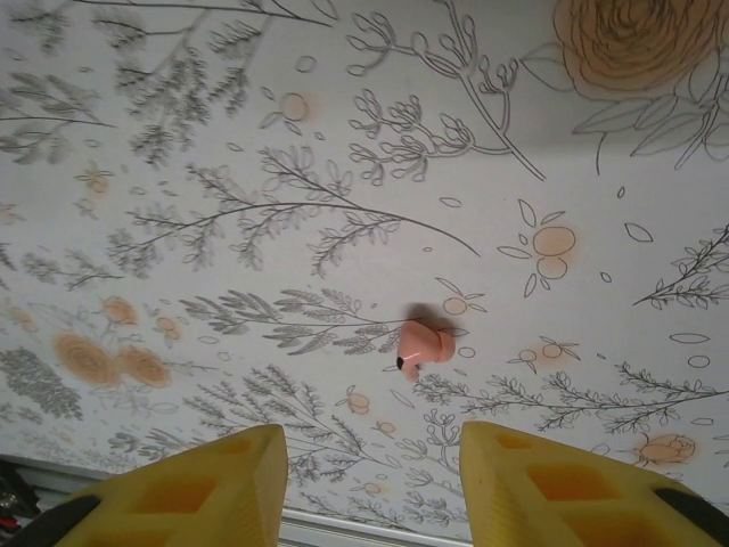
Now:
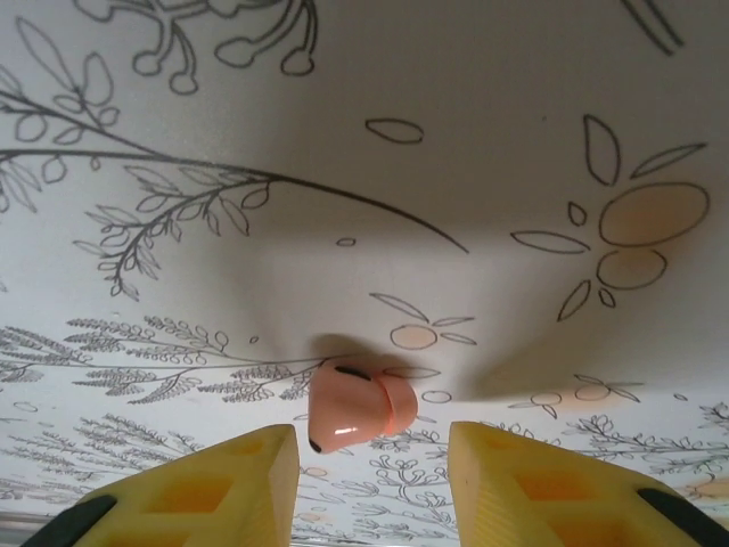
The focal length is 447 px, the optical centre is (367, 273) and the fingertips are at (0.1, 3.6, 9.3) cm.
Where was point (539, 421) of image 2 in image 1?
[526, 375]
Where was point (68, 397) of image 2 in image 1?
[254, 348]
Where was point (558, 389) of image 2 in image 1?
[533, 347]
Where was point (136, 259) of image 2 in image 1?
[331, 254]
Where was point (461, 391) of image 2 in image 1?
[480, 347]
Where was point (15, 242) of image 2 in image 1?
[281, 243]
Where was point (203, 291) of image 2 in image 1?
[357, 274]
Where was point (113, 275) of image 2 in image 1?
[317, 263]
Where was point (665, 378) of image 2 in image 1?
[588, 341]
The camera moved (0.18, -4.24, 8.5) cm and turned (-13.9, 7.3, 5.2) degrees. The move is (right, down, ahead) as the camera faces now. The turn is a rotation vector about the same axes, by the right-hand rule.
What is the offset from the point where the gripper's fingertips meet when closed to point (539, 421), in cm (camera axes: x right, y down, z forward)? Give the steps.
In image 1: (526, 375)
Lens distortion: small
With the camera's turn undone = (526, 375) rotated by (13.9, -7.3, -5.2) degrees = (465, 252)
Disparity in y = 252 - 421 = -169 px
Pixels from centre = 252 - 273 = -21 px
Depth = (focal length * move down - pixels from centre * move ahead) / disparity = (447 * (-4.24) - (-21) * 8.5) / (-169) = (-1895.28 - (-178.5)) / (-169) = -1716.78 / (-169) = 10.2 cm
Right of the camera = (x - centre x) * depth / focal length = (539 - 367) * 10.2 / 447 = 3.9 cm
Down from the camera = (y - centre y) * depth / focal length = (421 - 273) * 10.2 / 447 = 3.4 cm
Offset = (right, down, depth) - fingertips = (3.9, 3.4, 10.2) - (0.1, 3.6, 9.3) = (3.8, -0.2, 0.9) cm
Is that point where the fingertips would close? maybe
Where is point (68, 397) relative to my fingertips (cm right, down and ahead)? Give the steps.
In image 1: (254, 348)
Lens distortion: small
With the camera's turn undone = (254, 348) rotated by (13.9, -7.3, -5.2) degrees = (196, 252)
Disparity in y = 252 - 397 = -145 px
Pixels from centre = 252 - 273 = -21 px
Depth = (focal length * move down - pixels from centre * move ahead) / disparity = (447 * (-4.24) - (-21) * 8.5) / (-145) = (-1895.28 - (-178.5)) / (-145) = -1716.78 / (-145) = 11.8 cm
Right of the camera ≈ -8.0 cm
Down from the camera ≈ 3.4 cm
Offset = (right, down, depth) - fingertips = (-8.0, 3.4, 11.8) - (0.1, 3.6, 9.3) = (-8.1, -0.2, 2.5) cm
Is that point where the fingertips would close? no
